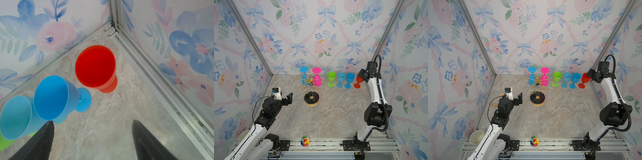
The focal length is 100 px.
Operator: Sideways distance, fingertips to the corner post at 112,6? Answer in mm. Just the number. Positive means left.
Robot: -73
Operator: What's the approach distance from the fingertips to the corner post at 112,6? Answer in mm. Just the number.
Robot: 346
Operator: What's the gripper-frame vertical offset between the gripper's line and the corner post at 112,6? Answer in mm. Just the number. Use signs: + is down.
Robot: -102
